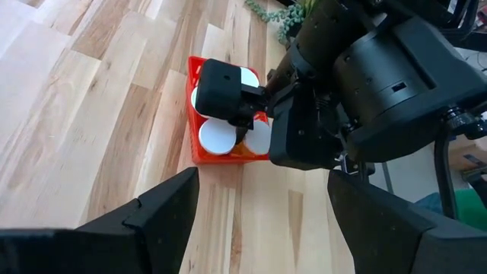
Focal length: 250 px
Figure out whether the white cap seen at (x=217, y=135) lies left or right of the hand.
1) left
2) right

1)

How far must I push the gripper forward so the fingertips line up with the white cap seen at (x=217, y=135)?
1) 18cm
2) 39cm

1)

